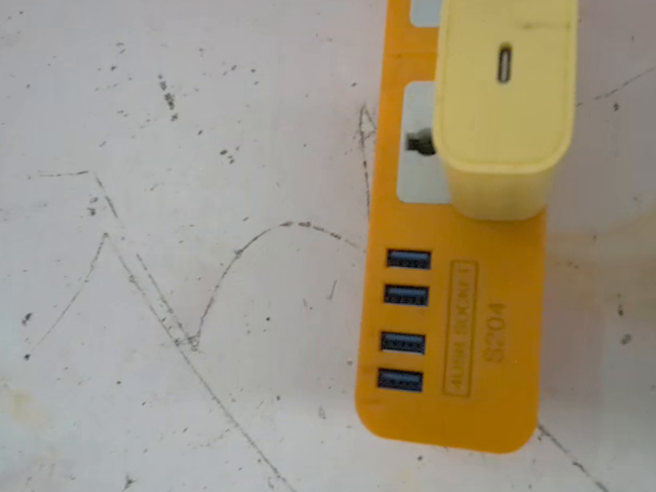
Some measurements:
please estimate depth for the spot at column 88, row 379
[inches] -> roughly 8.2 inches
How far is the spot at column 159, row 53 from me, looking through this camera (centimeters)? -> roughly 22.2 centimeters
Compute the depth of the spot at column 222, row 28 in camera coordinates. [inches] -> roughly 8.5 inches
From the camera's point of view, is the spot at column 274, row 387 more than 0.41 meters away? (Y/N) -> N
